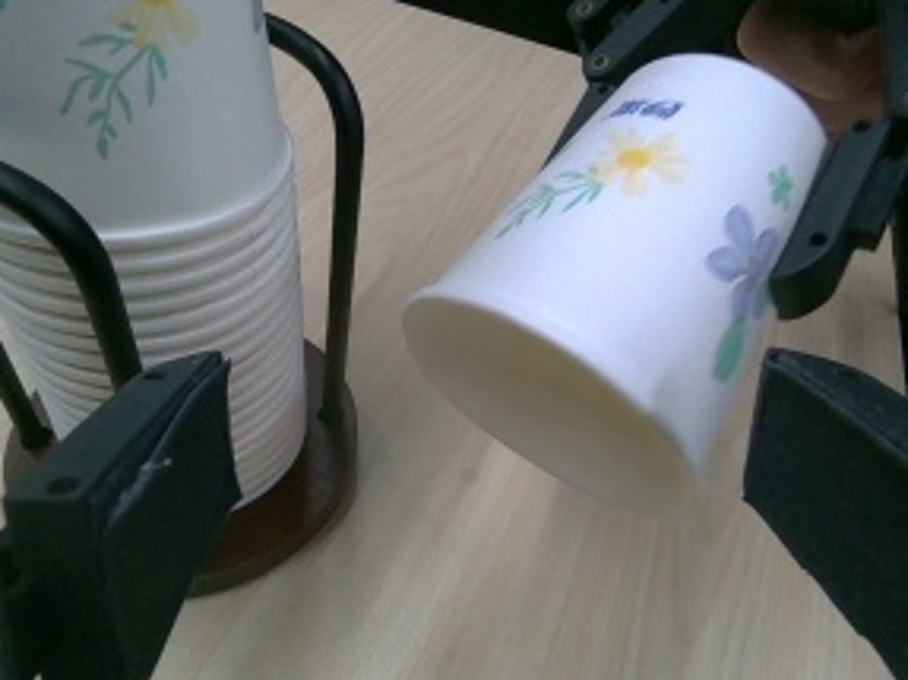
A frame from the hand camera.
Operator: What gripper opening do I need for the cup near (583, 327)? Say it as you would aloud.
Robot: Five centimetres
Operator: Tell me how long the cup near (583, 327) is, end to end. Say it as you would aloud.
Robot: Nine centimetres
